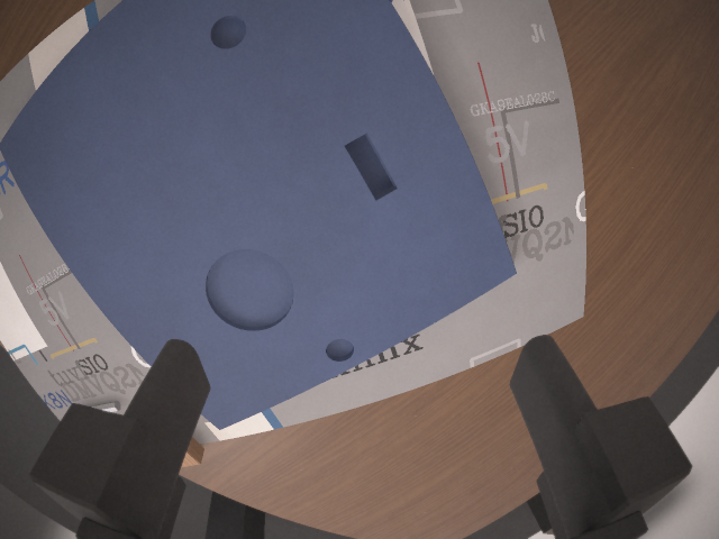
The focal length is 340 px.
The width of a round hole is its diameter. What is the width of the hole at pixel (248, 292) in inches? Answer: 1.7
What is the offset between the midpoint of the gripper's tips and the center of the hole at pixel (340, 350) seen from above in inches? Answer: 1.6
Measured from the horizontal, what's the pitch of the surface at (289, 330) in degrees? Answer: 0
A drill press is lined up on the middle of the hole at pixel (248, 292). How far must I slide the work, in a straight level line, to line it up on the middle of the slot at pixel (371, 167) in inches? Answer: 3.1
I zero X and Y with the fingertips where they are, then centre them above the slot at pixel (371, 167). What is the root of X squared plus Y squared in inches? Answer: 2.0
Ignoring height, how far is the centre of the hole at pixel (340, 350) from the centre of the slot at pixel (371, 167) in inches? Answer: 3.6
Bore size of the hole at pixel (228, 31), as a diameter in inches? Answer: 0.6
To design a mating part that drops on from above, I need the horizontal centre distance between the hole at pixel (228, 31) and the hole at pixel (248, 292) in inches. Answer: 4.5
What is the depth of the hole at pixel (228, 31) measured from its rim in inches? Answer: 0.2
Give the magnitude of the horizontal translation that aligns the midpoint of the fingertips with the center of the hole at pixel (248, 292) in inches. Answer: 1.7
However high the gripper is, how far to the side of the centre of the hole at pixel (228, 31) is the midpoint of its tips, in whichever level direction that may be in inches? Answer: 4.6
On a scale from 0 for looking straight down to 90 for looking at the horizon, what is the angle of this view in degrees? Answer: 24
